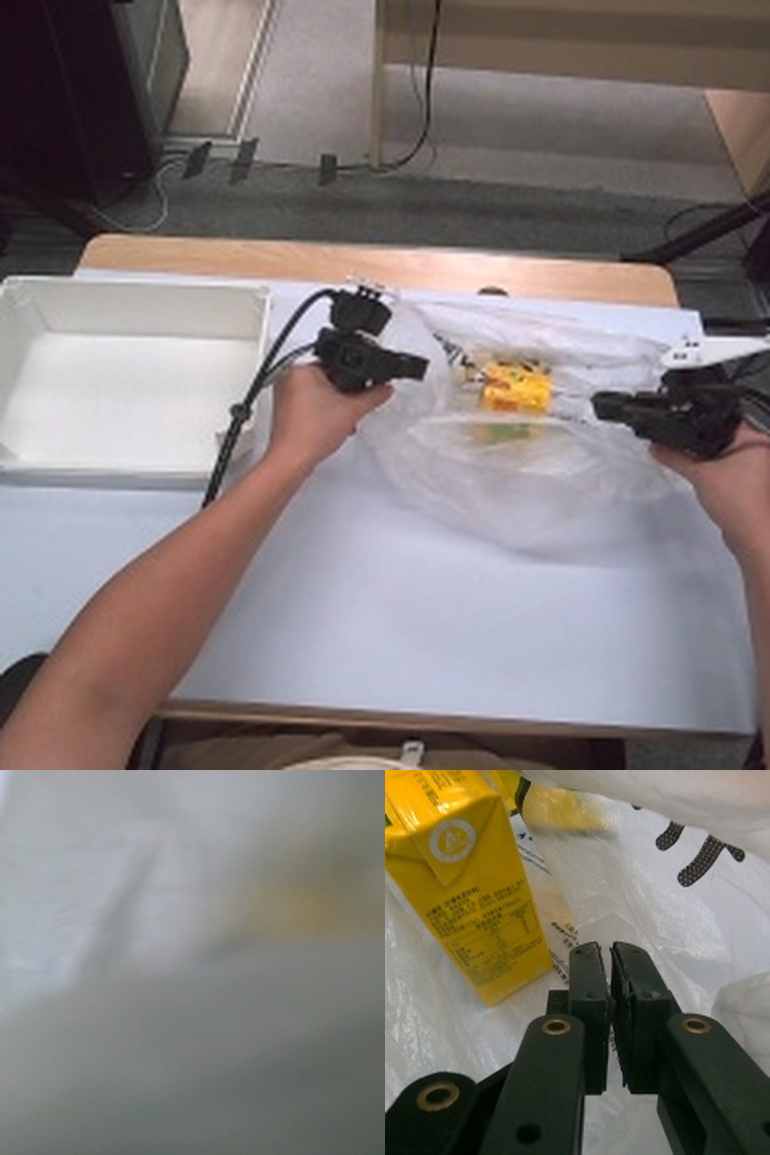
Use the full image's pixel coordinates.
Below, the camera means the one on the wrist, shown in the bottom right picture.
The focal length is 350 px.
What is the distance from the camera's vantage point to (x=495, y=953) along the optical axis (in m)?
0.15

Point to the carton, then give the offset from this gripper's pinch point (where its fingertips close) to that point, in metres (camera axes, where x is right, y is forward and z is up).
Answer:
(461,873), offset (-0.050, 0.005, 0.036)

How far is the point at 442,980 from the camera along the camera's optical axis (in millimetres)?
196

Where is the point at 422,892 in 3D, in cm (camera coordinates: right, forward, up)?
(-5.1, 11.5, 2.3)

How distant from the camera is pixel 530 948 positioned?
0.17m

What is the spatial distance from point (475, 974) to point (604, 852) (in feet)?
0.42

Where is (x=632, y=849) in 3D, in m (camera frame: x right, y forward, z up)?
(0.037, 0.233, 0.076)

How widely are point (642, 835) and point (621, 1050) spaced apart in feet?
0.63

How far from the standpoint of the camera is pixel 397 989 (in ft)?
0.64

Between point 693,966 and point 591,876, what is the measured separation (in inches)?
3.45

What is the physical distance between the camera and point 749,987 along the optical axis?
170mm

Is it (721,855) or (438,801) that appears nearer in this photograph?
(438,801)

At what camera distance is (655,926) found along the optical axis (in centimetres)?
19.9

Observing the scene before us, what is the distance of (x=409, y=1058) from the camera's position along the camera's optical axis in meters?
0.17

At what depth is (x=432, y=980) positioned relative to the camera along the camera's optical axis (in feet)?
0.64

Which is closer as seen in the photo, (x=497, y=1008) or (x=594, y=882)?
(x=497, y=1008)

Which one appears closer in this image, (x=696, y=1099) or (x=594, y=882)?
(x=696, y=1099)

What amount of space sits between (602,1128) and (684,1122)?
9.1 cm
